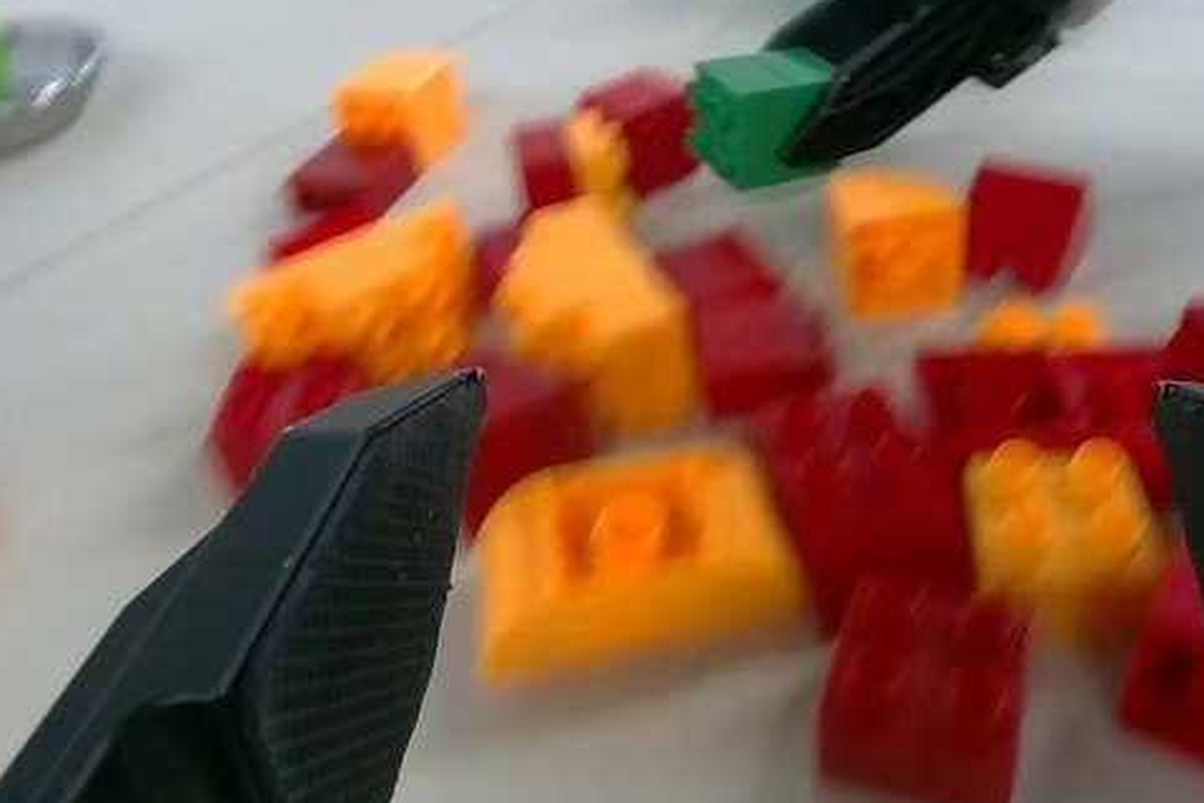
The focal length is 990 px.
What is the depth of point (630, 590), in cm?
17.6
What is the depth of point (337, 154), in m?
0.345
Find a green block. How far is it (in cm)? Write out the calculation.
Location: (753, 101)
Edges: (761, 53), (761, 186)
Apparent size = 186 - 53 = 133 px
Physical size ≈ 4.2 cm
Distance from the camera = focal length * physical size / apparent size = 990 * 4.2 / 133 = 31.3 cm
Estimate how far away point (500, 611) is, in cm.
17.6
